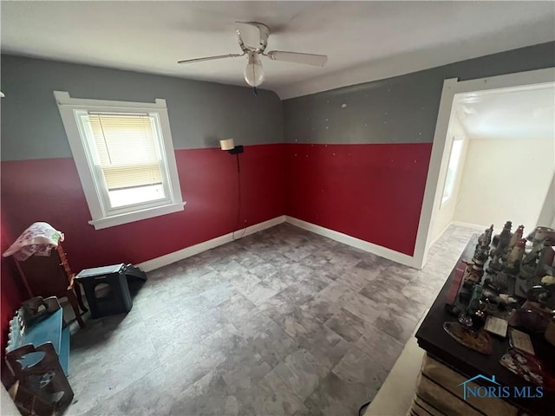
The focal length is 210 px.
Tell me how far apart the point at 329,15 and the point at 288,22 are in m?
0.25

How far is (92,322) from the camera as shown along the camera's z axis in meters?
1.98

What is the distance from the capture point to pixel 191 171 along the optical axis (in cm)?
285

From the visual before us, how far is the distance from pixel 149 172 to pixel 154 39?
1.47 meters

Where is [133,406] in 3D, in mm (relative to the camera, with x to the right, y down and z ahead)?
(-905, 1243, 1347)

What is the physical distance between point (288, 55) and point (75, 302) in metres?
2.64

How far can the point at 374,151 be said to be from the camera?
2.68 m

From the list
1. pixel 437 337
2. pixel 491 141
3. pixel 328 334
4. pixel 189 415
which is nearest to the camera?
pixel 437 337

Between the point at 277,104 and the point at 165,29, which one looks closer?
the point at 165,29

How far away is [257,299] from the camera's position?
2209 mm

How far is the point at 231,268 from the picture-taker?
276 centimetres

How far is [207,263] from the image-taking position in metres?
2.86

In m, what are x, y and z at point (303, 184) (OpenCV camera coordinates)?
(0.44, -0.41, 3.71)

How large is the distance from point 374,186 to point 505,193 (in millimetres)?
2266

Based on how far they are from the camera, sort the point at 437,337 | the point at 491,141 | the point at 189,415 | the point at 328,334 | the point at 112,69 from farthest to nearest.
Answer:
the point at 491,141, the point at 112,69, the point at 328,334, the point at 189,415, the point at 437,337

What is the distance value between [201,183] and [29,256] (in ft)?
5.70

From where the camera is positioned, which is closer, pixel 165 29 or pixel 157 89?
pixel 165 29

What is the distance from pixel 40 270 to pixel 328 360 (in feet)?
7.81

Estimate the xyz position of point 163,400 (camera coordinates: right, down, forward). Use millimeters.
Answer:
(-726, 1228, 1367)

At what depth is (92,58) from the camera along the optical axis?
73.1 inches

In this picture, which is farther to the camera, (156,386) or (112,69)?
(112,69)

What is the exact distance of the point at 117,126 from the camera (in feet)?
7.57

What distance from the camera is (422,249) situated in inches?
99.6
